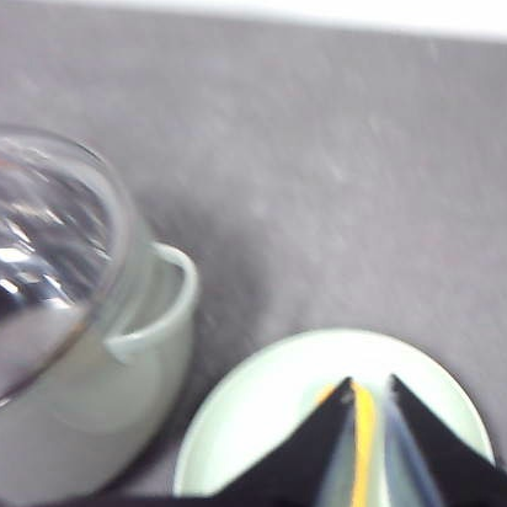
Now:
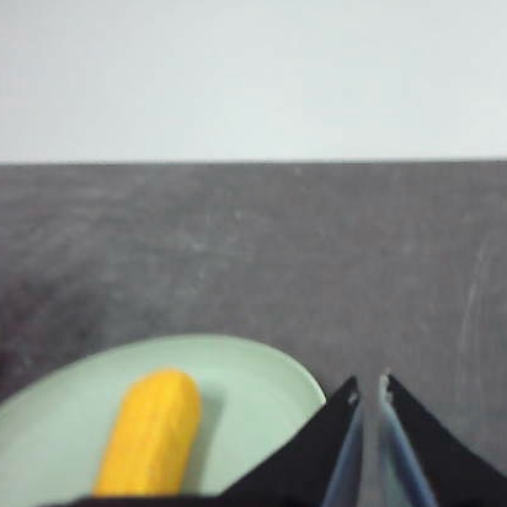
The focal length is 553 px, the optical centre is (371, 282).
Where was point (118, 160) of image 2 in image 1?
[236, 10]
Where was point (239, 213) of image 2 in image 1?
[375, 122]
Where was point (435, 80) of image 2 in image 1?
out of view
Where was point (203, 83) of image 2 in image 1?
out of view
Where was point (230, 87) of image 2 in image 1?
out of view
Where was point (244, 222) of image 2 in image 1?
[381, 138]
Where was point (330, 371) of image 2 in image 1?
[478, 371]
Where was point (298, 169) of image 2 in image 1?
[434, 46]
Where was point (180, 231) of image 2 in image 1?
[318, 146]
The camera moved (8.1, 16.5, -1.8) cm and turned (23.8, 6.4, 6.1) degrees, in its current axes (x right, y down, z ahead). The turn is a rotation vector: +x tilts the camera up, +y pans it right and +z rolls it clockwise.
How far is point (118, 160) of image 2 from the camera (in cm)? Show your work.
Match in image 1: (236, 10)
Lens distortion: small
Without the rotation = (236, 10) rotated by (-23.8, -6.4, -6.1) degrees = (170, 272)
Disparity in y = 272 - 160 = 112 px
Pixels from centre = 272 - 282 = -10 px
Depth = (focal length * move down - pixels from centre * move ahead) / disparity = (553 * 16.5 - (-10) * (-1.8)) / 112 = (9124.5 - 18) / 112 = 9106.5 / 112 = 81.3 cm
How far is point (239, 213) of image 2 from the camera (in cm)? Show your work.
Match in image 1: (375, 122)
Lens distortion: small
Without the rotation = (375, 122) rotated by (-23.8, -6.4, -6.1) degrees = (309, 360)
Disparity in y = 360 - 213 = 147 px
Pixels from centre = 360 - 282 = 78 px
Depth = (focal length * move down - pixels from centre * move ahead) / disparity = (553 * 16.5 - 78 * (-1.8)) / 147 = (9124.5 - (-140.4)) / 147 = 9264.9 / 147 = 63.0 cm
